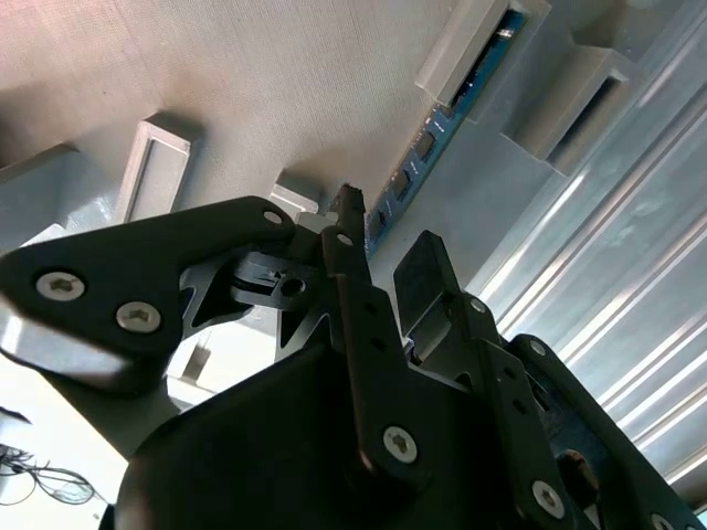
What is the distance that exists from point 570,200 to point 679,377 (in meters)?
0.127

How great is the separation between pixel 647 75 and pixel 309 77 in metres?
0.118

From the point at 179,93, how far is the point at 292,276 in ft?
0.274

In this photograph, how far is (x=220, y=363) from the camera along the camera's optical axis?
0.218 metres

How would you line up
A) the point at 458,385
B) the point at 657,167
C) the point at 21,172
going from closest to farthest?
the point at 458,385 < the point at 21,172 < the point at 657,167

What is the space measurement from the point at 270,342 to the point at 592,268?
0.150 metres

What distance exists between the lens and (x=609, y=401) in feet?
0.759

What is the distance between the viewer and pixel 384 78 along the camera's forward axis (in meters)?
0.146

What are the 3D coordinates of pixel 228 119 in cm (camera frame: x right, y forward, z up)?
(-4.3, 15.2, 4.9)

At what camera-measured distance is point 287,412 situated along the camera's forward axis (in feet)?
0.230

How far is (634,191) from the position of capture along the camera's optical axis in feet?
0.565

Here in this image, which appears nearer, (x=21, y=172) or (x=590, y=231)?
(x=21, y=172)

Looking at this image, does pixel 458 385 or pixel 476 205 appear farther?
pixel 476 205

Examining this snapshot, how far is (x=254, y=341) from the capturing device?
209 millimetres

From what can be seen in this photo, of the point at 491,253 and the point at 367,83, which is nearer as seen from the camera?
the point at 367,83

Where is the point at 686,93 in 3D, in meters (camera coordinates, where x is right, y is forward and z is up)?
(0.119, 0.154, 0.060)

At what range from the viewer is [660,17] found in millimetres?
140

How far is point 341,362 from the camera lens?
80 mm

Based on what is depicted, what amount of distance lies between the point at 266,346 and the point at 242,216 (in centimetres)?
11.6

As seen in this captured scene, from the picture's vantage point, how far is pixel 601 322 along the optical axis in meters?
0.205

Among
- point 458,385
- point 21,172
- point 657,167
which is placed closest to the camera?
point 458,385

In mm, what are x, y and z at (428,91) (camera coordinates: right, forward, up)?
(25, 144, 56)
